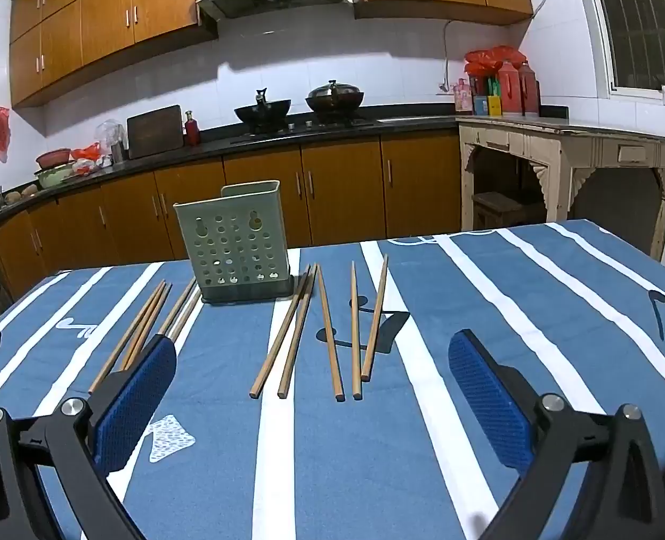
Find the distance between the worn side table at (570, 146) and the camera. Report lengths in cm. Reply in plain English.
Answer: From the viewpoint of this photo, the worn side table at (570, 146) is 70.3 cm away.
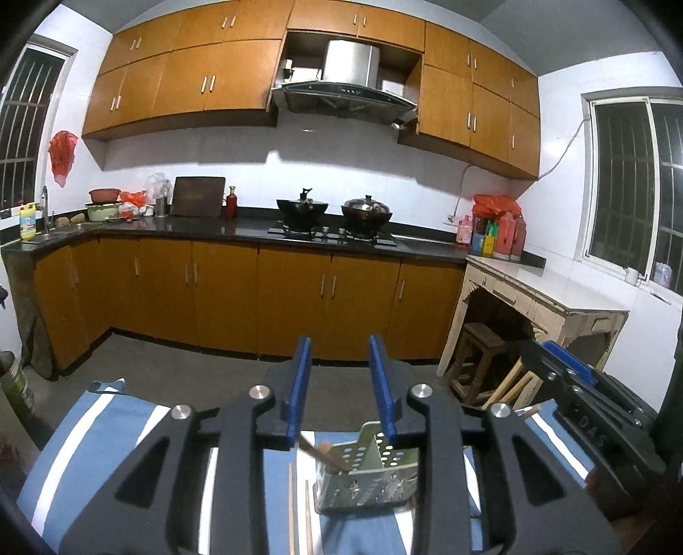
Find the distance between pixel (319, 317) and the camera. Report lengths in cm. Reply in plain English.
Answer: From the viewpoint of this photo, pixel (319, 317) is 144.0 cm away.
